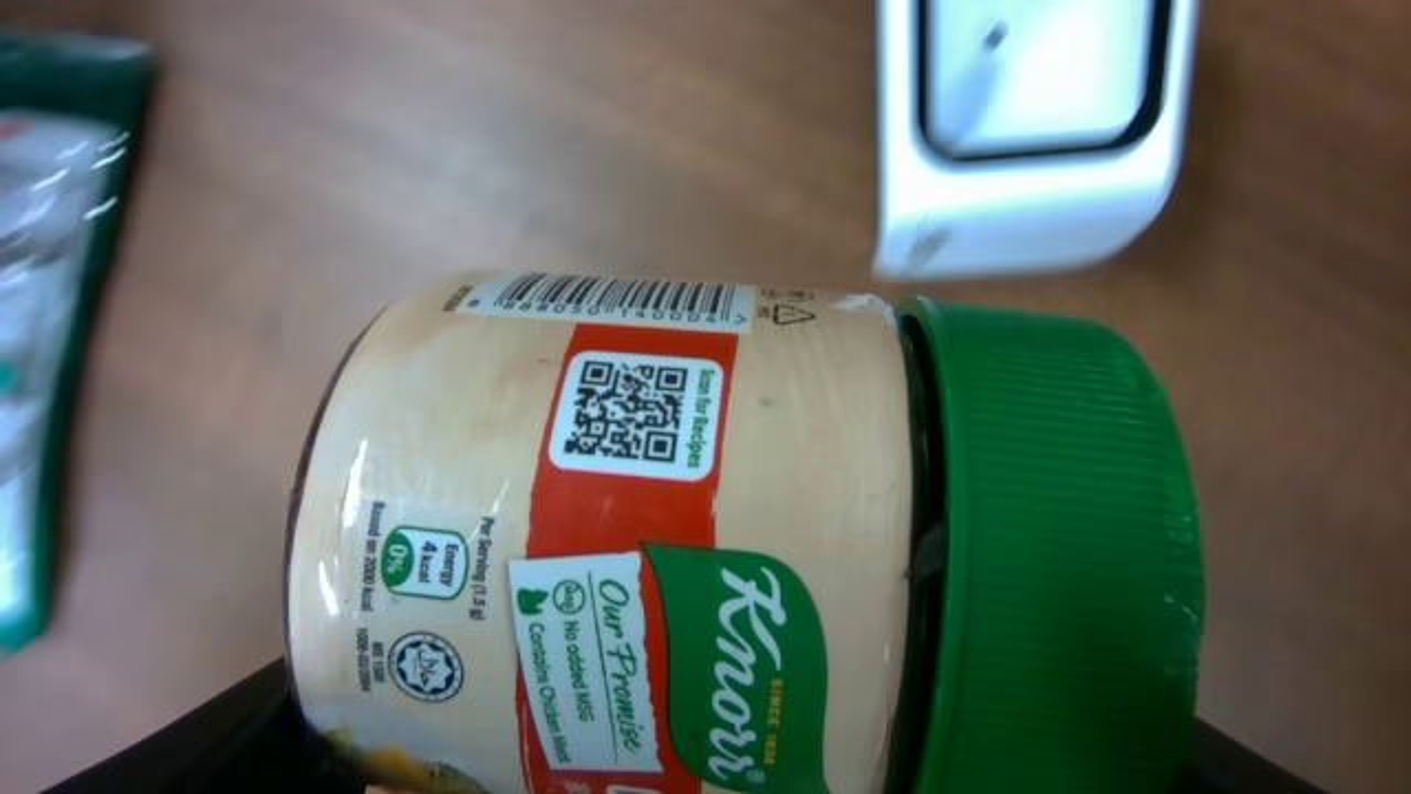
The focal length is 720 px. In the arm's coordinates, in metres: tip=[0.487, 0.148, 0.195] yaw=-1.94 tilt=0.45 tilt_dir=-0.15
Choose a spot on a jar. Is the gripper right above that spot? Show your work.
Jar: pixel (741, 539)
Where the gripper would land: (697, 657)
Offset right in the picture ≈ 0.007 m
Offset up in the picture ≈ 0.022 m
Picture right, in the arm's axes = (cos(yaw), sin(yaw)) = (cos(-1.94), sin(-1.94)) = (-0.361, -0.933)
Picture up, in the arm's axes = (-sin(yaw), cos(yaw)) = (0.933, -0.361)
Move = offset right × picture right + offset up × picture up = 0.007 × (-0.361, -0.933) + 0.022 × (0.933, -0.361) = (0.018, -0.014) m
Target = tip + move = (0.487, 0.148) + (0.018, -0.014) = (0.505, 0.134) m
Distance to move = √(0.018² + (-0.014)²) = 0.023 m
Lined up (within 0.02 m)? 0.023 ≥ 0.02, so no
